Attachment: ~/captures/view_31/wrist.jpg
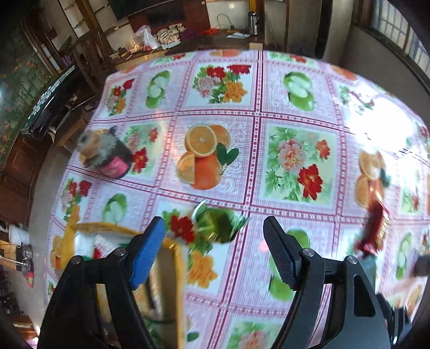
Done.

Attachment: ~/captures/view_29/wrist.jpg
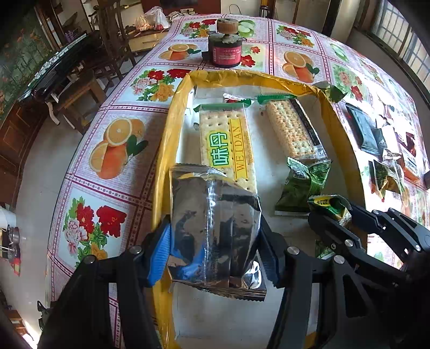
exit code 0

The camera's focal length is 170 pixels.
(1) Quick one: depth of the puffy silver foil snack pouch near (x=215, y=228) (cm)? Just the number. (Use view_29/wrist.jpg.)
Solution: 9.6
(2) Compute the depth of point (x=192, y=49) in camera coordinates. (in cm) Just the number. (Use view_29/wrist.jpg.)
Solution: 26.4
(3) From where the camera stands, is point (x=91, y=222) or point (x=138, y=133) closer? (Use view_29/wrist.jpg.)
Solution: point (x=91, y=222)
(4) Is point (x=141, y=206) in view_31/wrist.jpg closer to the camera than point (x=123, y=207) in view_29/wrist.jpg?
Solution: nope
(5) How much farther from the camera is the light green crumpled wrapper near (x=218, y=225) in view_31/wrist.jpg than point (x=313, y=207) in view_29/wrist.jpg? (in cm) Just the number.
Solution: 3.7
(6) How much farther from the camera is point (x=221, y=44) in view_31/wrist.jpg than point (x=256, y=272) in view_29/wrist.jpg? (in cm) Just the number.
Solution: 111.5
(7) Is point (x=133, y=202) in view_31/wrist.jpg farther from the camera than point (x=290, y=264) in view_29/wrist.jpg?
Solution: yep
